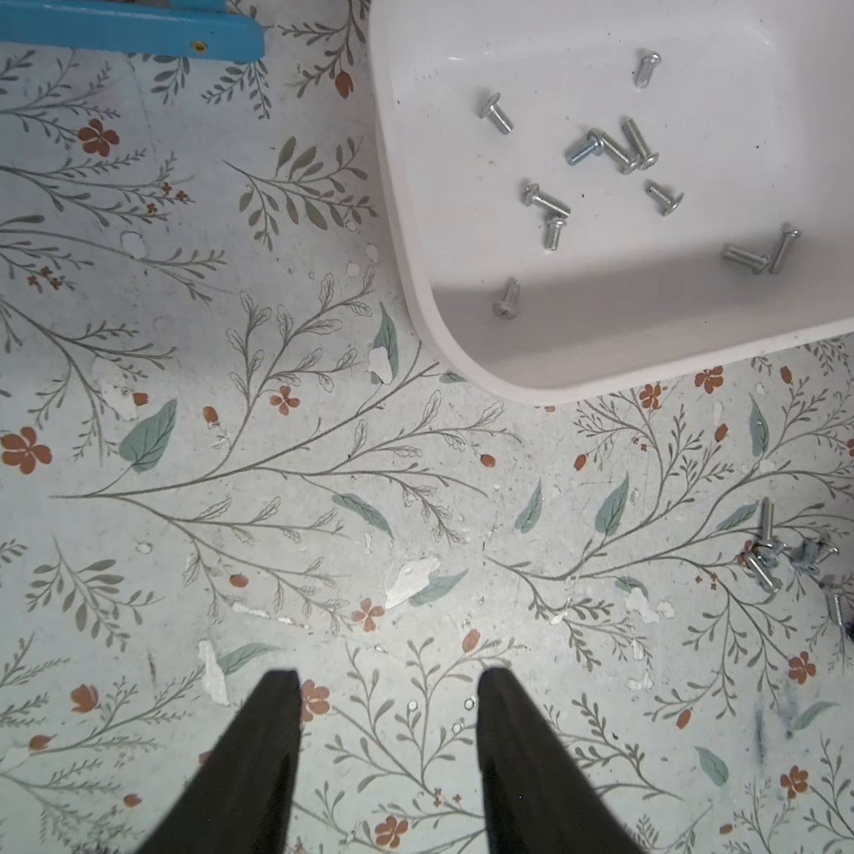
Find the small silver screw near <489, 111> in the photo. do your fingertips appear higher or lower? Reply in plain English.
In the photo, the fingertips appear lower than the small silver screw near <489, 111>.
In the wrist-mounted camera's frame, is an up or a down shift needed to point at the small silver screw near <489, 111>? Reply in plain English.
I'd say up.
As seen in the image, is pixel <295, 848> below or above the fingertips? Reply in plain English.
In the image, pixel <295, 848> is below the fingertips.
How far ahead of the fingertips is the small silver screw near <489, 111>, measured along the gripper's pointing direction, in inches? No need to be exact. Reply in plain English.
8 inches from the fingertips.
